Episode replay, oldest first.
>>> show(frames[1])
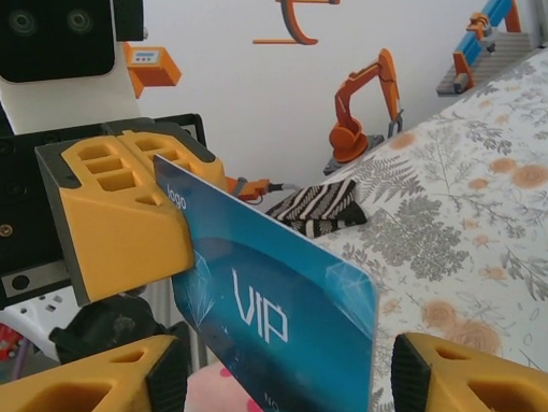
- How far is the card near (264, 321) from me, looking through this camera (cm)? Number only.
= 9.3
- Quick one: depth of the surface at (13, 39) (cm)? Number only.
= 14.6
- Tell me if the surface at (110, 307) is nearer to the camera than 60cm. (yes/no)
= Yes.
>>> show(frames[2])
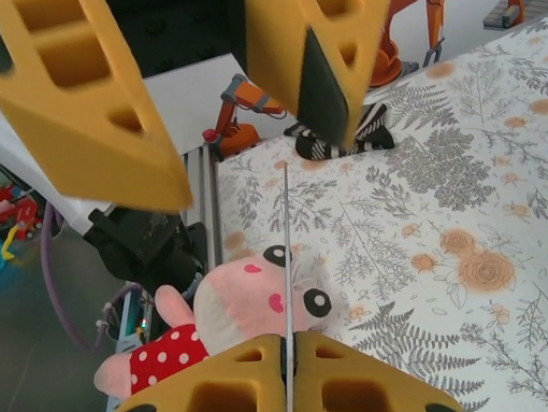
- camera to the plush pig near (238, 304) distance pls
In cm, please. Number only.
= 35.3
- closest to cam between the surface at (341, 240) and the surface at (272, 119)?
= surface at (341, 240)
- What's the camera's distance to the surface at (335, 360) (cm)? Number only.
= 7.7
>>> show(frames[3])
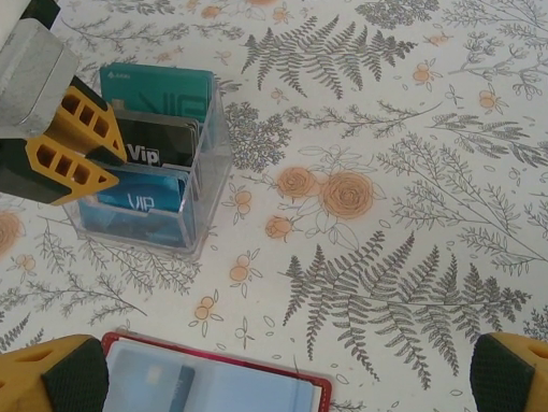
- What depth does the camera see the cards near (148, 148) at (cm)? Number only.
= 30.7
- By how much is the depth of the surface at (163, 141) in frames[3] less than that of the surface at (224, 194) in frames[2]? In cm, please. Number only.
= 32.5
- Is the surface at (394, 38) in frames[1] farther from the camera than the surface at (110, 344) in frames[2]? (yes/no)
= Yes.
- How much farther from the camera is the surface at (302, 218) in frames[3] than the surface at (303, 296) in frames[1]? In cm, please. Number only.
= 23.8
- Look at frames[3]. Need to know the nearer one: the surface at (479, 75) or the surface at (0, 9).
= surface at (0, 9)
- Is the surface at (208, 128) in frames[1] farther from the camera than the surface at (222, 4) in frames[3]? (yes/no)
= Yes.
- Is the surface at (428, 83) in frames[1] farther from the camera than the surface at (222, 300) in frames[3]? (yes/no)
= Yes.
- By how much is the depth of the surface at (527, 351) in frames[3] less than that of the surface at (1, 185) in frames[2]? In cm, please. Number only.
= 83.4
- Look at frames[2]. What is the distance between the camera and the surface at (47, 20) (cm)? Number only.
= 8.5
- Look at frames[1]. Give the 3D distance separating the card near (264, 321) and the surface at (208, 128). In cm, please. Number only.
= 61.9
